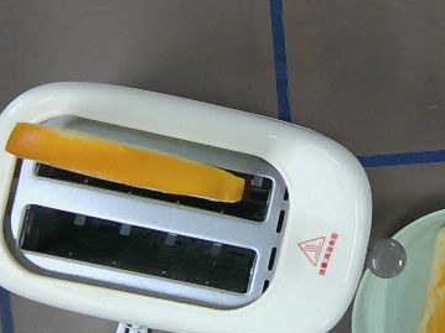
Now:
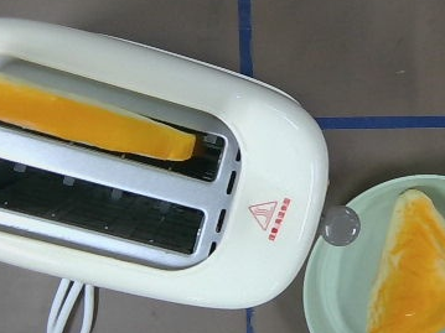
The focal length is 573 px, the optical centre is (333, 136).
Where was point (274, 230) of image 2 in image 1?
[324, 265]
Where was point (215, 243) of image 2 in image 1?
[267, 281]
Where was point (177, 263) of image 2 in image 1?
[232, 302]
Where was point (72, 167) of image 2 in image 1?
[131, 215]
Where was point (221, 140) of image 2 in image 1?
[268, 182]
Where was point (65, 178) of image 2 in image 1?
[122, 228]
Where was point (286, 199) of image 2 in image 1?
[334, 234]
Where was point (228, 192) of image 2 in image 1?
[278, 231]
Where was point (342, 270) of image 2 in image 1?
[388, 309]
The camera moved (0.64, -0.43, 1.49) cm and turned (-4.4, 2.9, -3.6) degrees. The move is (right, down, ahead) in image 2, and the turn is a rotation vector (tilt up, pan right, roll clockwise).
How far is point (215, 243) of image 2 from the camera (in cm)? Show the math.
Match in image 1: (267, 281)
Lens distortion: small
Corrected for the turn = (267, 281) rotated by (4.4, -2.9, 3.6) degrees = (231, 231)
Disparity in x = 231 - 215 = 16 px
Pixels from centre = 231 - 333 = -102 px
Depth = (focal length * move right - pixels from centre * move ahead) / disparity = (573 * 0.64 - (-102) * 1.49) / 16 = (366.72 - (-151.98)) / 16 = 518.7 / 16 = 32.4 cm
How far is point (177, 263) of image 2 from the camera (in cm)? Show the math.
Match in image 1: (232, 302)
Lens distortion: small
Corrected for the turn = (232, 302) rotated by (4.4, -2.9, 3.6) degrees = (195, 249)
Disparity in x = 195 - 177 = 18 px
Pixels from centre = 195 - 333 = -138 px
Depth = (focal length * move right - pixels from centre * move ahead) / disparity = (573 * 0.64 - (-138) * 1.49) / 18 = (366.72 - (-205.62)) / 18 = 572.34 / 18 = 31.8 cm
